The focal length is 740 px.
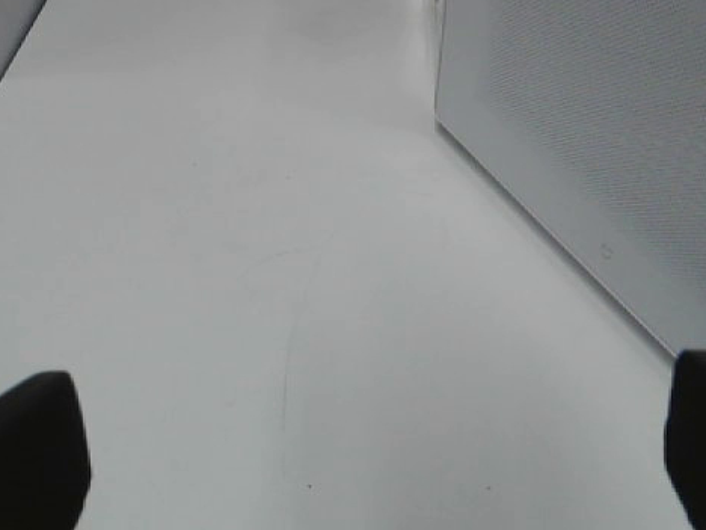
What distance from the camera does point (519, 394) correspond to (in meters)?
0.41

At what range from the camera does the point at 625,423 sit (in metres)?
0.40

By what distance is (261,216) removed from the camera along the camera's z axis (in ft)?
1.62

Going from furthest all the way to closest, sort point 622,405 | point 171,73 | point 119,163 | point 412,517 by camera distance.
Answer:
point 171,73
point 119,163
point 622,405
point 412,517

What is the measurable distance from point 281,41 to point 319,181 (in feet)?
0.55

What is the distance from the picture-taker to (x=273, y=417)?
40.1 centimetres

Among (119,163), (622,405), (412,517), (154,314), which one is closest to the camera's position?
(412,517)

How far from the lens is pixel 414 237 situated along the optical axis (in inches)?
18.87

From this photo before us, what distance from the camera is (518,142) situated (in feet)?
1.52

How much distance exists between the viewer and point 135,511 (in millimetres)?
371

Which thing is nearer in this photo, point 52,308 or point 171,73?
point 52,308

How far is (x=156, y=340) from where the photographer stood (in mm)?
433

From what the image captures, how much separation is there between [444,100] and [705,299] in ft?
0.75

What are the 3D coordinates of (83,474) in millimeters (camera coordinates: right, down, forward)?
(-44, 34, 124)

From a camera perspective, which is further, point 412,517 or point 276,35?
point 276,35

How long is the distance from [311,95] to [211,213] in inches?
5.37

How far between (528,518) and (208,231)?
0.26m

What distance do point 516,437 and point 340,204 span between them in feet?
0.64

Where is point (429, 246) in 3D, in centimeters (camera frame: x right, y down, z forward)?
(4.9, -1.2, 47.4)

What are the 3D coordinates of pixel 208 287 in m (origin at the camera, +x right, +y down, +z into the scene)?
(-0.087, 0.014, 0.456)

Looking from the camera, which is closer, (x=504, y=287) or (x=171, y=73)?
(x=504, y=287)

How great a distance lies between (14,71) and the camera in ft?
1.94

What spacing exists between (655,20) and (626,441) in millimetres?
210
